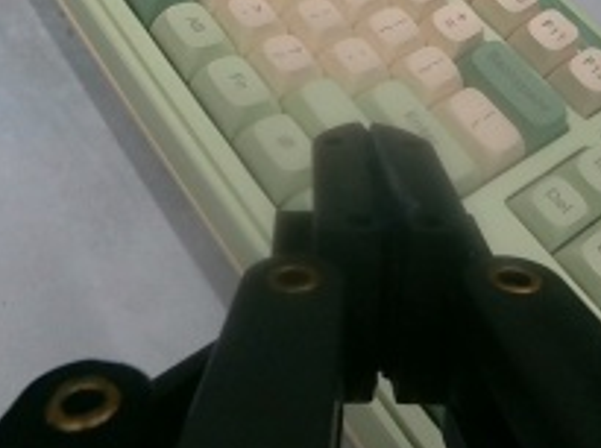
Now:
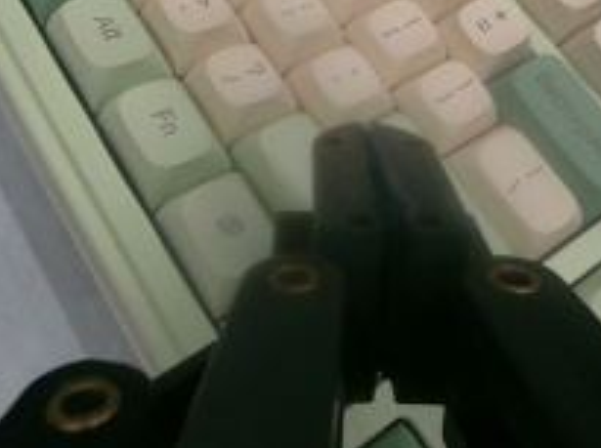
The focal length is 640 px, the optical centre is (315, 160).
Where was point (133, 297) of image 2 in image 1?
[222, 191]
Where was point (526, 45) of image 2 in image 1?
[480, 35]
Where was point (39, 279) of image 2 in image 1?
[147, 197]
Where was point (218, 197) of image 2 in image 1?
[276, 126]
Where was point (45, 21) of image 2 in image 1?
[151, 22]
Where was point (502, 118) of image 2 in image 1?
[466, 82]
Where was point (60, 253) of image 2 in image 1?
[160, 181]
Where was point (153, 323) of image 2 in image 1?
[236, 206]
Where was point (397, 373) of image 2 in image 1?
on the gripper
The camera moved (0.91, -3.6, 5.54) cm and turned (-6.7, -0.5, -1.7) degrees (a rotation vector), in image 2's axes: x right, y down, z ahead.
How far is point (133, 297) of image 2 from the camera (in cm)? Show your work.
Same point in image 1: (222, 191)
Lens distortion: small
With the camera's turn undone = (222, 191) rotated by (6.7, 0.5, 1.7) degrees = (228, 113)
Parallax in y = 113 − 297 = -184 px
Pixels from centre = 113 − 160 = -47 px
Depth = (focal length × move down − pixels from centre × move ahead) / parallax = (640 × (-3.6) − (-47) × 5.54) / (-184) = (-2304 − (-260.38)) / (-184) = -2043.62 / (-184) = 11.1 cm
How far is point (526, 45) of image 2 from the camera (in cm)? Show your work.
Same point in image 1: (480, 35)
Lens distortion: small
With the camera's turn undone = (480, 35) rotated by (6.7, 0.5, 1.7) degrees = (496, -40)
Parallax in y = -40 − 45 = -85 px
Pixels from centre = -40 − 160 = -200 px
Depth = (focal length × move down − pixels from centre × move ahead) / parallax = (640 × (-3.6) − (-200) × 5.54) / (-85) = (-2304 − (-1108)) / (-85) = -1196 / (-85) = 14.1 cm
